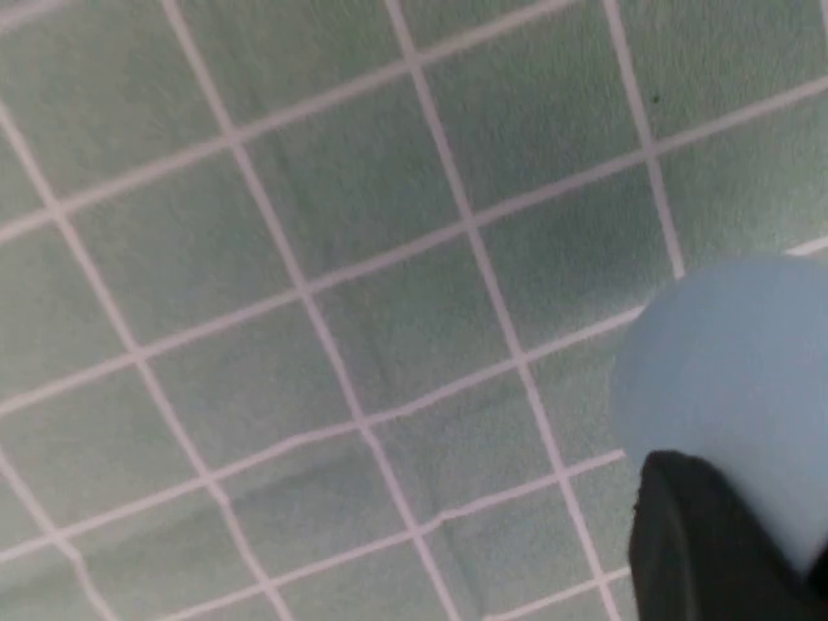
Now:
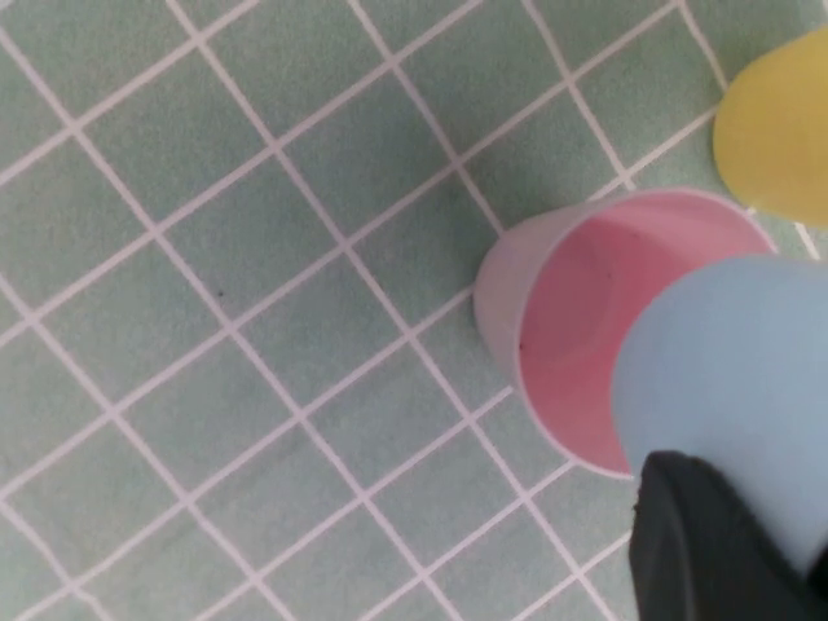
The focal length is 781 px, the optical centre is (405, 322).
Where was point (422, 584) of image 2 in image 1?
hidden
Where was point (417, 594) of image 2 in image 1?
hidden
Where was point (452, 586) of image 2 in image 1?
hidden
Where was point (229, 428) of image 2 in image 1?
[591, 290]
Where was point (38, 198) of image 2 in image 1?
out of view
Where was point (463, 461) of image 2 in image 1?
out of view
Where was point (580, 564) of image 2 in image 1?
out of view
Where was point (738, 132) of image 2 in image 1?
out of view
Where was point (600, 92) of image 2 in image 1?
out of view
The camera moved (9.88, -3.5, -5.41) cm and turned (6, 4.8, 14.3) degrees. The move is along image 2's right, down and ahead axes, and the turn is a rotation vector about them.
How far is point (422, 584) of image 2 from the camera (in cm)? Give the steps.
Same point in image 1: hidden, so can't triangulate
Depth ≈ 30.6 cm
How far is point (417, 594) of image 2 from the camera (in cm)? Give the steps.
Same point in image 1: hidden, so can't triangulate
Depth ≈ 30.6 cm
